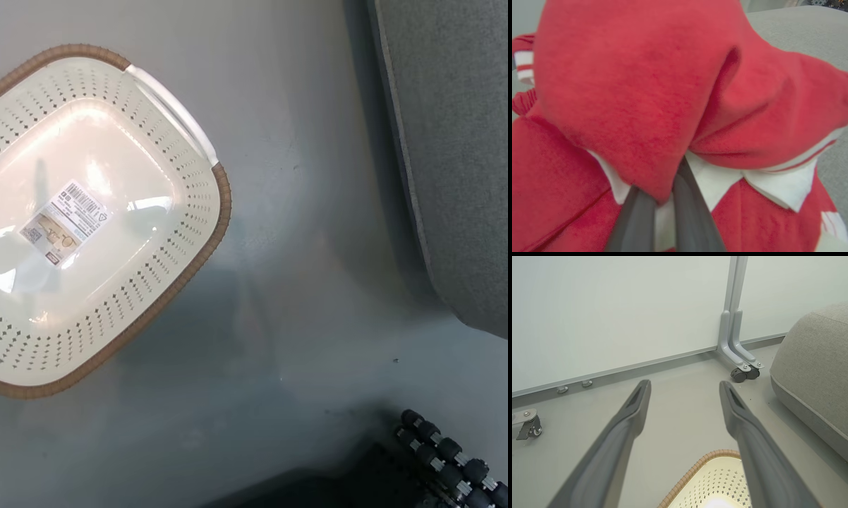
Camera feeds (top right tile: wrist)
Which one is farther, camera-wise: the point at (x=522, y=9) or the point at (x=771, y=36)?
The point at (x=522, y=9)

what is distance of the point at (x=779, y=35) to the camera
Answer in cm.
~31.5 cm

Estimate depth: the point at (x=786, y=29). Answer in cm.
~33.8 cm

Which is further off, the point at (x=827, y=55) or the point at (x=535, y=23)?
The point at (x=535, y=23)

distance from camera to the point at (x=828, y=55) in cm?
~26.8 cm

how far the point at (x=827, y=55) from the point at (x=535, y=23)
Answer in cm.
~66.3 cm

